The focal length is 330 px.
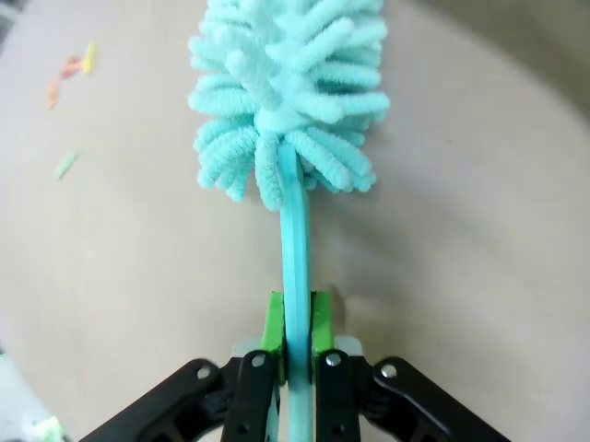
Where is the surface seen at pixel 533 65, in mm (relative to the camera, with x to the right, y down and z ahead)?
(137, -93, 140)

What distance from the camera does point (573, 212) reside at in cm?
13.7

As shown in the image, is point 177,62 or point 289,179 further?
point 177,62

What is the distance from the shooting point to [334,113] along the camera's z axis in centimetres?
10.6

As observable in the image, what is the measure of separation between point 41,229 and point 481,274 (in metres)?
0.323

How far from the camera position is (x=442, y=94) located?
0.155 m

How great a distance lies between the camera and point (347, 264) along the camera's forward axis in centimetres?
16.8

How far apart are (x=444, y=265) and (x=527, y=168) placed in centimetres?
7.0

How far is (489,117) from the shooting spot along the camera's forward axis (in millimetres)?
149

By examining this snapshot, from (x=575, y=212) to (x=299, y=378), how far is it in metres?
0.166

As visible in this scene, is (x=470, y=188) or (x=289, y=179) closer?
(x=289, y=179)

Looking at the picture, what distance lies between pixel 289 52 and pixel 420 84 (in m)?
0.085

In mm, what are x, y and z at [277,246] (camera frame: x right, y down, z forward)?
(-9, 10, 176)

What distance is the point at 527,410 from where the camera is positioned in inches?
5.54

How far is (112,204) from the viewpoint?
8.09 inches

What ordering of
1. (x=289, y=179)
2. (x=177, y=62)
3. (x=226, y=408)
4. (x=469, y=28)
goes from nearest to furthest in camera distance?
(x=226, y=408) → (x=289, y=179) → (x=469, y=28) → (x=177, y=62)

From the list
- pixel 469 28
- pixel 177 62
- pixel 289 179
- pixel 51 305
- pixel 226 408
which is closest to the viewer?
pixel 226 408

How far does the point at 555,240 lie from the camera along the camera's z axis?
0.140 metres

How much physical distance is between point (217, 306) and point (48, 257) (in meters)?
0.167

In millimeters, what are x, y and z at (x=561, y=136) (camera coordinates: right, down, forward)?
(148, -50, 138)

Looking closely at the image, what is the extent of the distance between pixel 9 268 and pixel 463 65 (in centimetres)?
40.9

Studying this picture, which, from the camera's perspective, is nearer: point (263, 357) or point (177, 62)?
point (263, 357)

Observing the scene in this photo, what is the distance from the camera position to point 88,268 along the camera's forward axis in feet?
0.695
